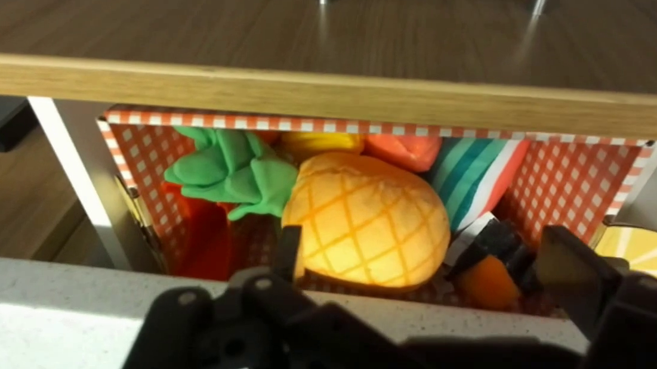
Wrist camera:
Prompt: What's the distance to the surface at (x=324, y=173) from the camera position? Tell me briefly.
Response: Looks like 239 millimeters.

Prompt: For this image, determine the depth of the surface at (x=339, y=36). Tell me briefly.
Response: Roughly 187 millimeters.

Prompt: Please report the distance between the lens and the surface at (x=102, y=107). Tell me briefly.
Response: That's 247 millimeters.

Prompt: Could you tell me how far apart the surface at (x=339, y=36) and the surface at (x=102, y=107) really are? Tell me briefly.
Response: Straight line: 145 millimeters.

